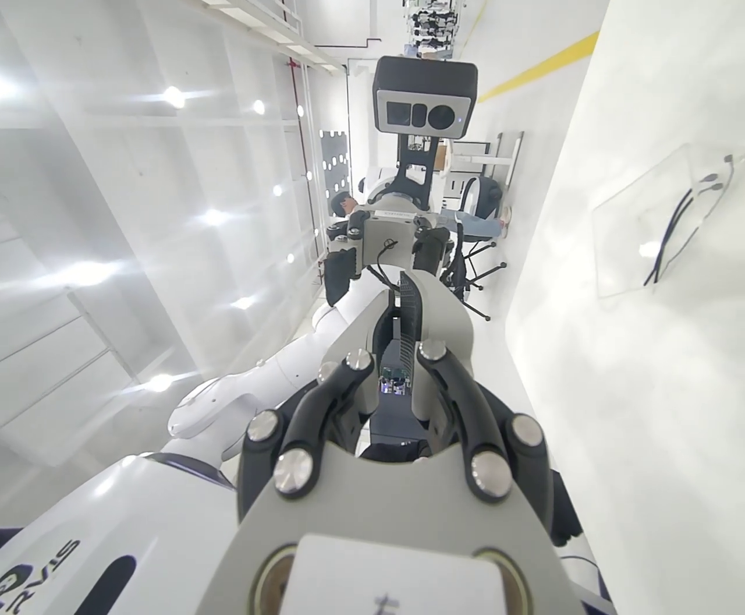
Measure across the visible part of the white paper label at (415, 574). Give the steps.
True size ≈ 3.7 cm
Edges: (290, 574), (500, 574)
Apparent size = 500 - 290 = 210 px
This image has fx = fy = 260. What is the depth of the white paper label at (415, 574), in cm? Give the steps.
Distance = focal length · true size / apparent size = 260 · 3.7 / 210 = 4.6 cm
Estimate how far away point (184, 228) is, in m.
3.725
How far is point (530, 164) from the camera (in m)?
2.095
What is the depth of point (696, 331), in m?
0.190
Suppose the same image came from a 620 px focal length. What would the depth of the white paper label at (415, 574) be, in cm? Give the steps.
Distance = focal length · true size / apparent size = 620 · 3.7 / 210 = 10.9 cm
